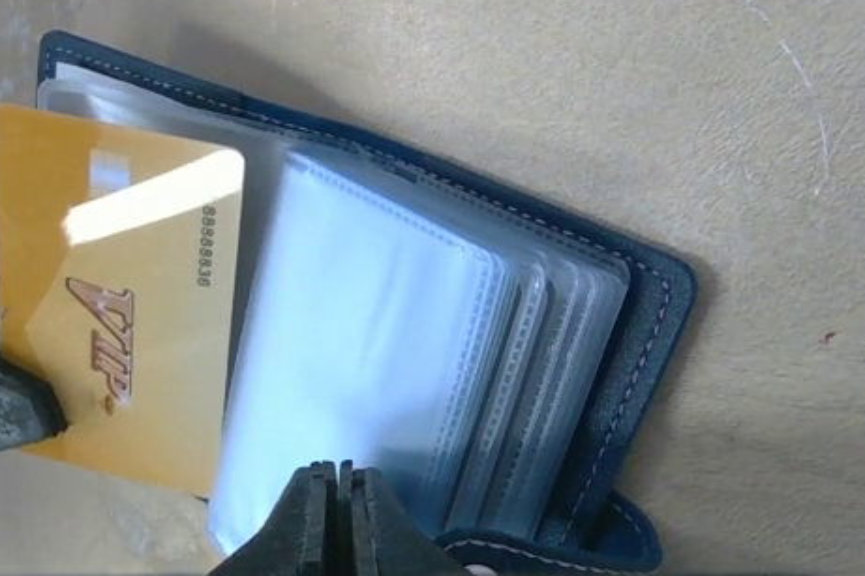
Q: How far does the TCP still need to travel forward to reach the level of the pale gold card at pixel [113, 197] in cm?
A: 5.1cm
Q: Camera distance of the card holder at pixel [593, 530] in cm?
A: 14.1cm
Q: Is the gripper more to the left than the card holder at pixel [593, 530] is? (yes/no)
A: Yes
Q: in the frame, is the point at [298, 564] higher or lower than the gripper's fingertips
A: Lower
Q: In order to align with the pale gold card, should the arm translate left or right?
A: Left
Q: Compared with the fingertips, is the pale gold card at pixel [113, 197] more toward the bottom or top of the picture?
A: Top
